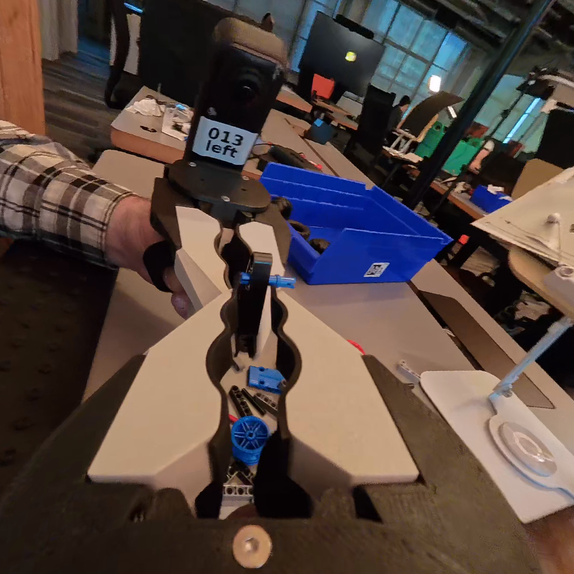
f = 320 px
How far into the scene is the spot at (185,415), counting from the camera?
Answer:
approximately 0.07 meters
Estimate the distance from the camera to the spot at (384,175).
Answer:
approximately 2.84 meters
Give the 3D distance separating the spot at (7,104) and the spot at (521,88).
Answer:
approximately 2.46 meters
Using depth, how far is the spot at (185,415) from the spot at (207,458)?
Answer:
approximately 0.01 meters
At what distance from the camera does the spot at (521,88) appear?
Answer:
approximately 2.08 meters
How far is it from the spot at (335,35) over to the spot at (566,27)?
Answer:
approximately 3.48 meters
